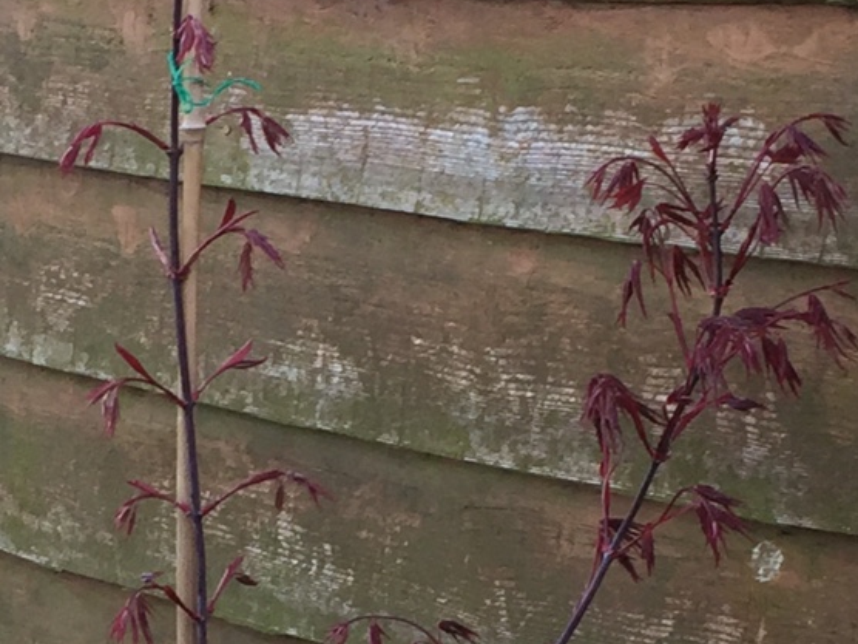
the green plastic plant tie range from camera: 45.2 in.
